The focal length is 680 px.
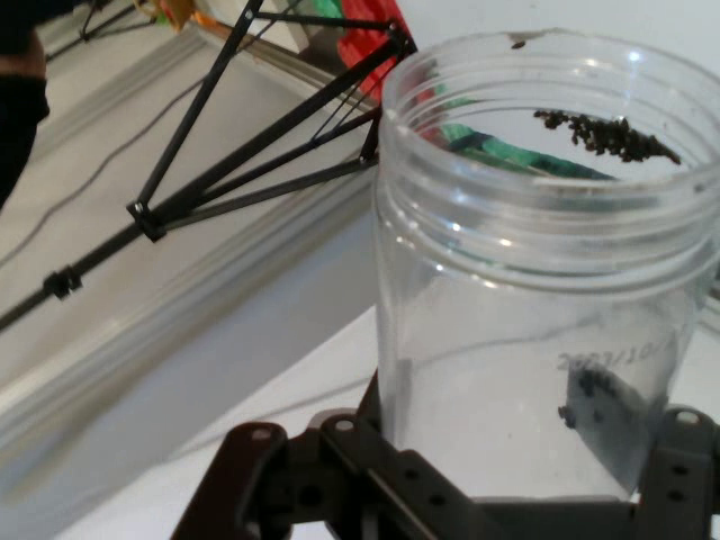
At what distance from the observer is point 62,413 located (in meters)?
1.08

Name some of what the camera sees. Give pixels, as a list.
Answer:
- jar [540,281]

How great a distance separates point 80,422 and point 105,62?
2.41 metres

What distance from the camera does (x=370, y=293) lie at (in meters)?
1.00

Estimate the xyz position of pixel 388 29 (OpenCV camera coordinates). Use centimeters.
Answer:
(4.0, -33.8, 96.1)

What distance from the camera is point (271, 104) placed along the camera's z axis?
6.113 ft

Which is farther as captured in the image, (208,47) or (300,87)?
(208,47)

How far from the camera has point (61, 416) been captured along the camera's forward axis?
1076 millimetres

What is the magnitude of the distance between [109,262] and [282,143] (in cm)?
46.4

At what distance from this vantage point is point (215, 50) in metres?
2.47

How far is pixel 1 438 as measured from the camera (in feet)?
3.45

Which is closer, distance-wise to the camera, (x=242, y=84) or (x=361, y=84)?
(x=361, y=84)

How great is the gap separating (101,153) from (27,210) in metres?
0.29

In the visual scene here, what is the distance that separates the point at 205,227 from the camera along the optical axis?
4.531 feet

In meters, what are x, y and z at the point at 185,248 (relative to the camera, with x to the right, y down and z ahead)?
(-0.353, -0.044, 1.376)

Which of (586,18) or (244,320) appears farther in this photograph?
(244,320)

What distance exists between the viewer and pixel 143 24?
298.3 centimetres

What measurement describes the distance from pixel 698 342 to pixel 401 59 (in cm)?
54.1
